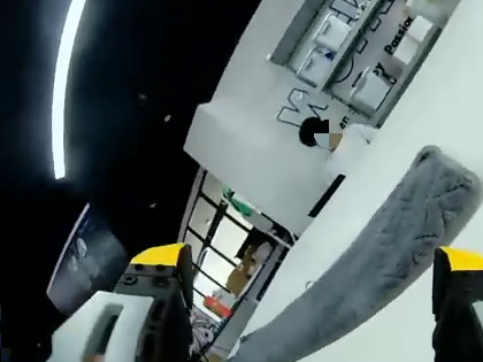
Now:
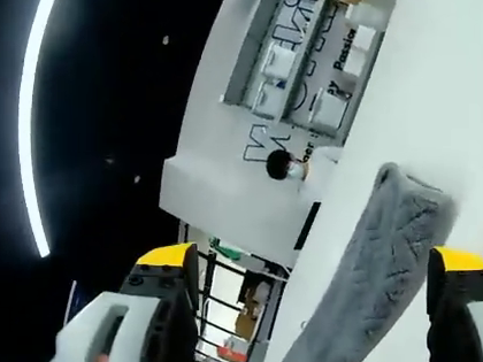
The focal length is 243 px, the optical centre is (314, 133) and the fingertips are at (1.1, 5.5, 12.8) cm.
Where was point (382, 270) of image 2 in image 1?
[410, 234]
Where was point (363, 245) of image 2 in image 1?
[394, 213]
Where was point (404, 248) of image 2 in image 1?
[437, 214]
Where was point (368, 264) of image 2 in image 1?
[395, 230]
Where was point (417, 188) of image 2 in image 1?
[456, 167]
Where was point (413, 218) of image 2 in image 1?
[450, 190]
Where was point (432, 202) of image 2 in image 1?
[468, 180]
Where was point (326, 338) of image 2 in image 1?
[335, 294]
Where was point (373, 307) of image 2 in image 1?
[395, 265]
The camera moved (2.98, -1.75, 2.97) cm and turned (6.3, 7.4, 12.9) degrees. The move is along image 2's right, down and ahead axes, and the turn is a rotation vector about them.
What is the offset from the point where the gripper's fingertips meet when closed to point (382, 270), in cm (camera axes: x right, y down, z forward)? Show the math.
Match in image 1: (410, 234)
Lens distortion: too large to triangulate
Estimated depth ≈ 17.3 cm
Right of the camera ≈ 5.7 cm
Down from the camera ≈ 11.4 cm
From the fingertips = (right, down, depth) - fingertips = (5.7, 11.4, 17.3) - (1.1, 5.5, 12.8) = (4.6, 5.9, 4.5) cm
Between the fingers? no
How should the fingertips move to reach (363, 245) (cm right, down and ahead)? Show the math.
Match in image 1: (394, 213)
Lens distortion: too large to triangulate
Estimated depth ≈ 24.8 cm
Right of the camera ≈ 5.6 cm
Down from the camera ≈ 12.5 cm
From the fingertips = (right, down, depth) - fingertips = (5.6, 12.5, 24.8) - (1.1, 5.5, 12.8) = (4.5, 7.0, 12.0) cm
Between the fingers? no
